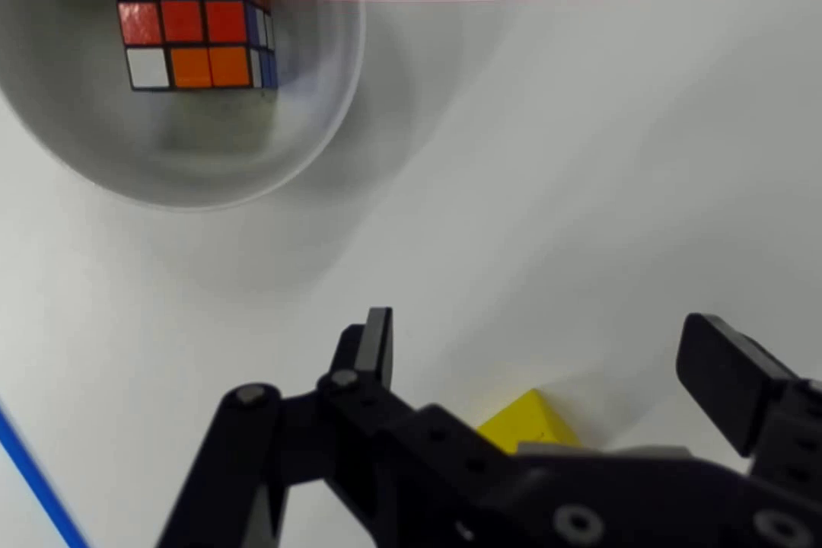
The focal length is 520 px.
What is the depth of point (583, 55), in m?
0.286
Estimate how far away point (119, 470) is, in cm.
36.9
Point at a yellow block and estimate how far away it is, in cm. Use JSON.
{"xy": [527, 421], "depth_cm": 32.1}
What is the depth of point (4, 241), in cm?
31.7
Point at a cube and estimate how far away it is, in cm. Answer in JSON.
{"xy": [199, 43], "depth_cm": 22.5}
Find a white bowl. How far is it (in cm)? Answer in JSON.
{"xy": [182, 149], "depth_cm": 28.4}
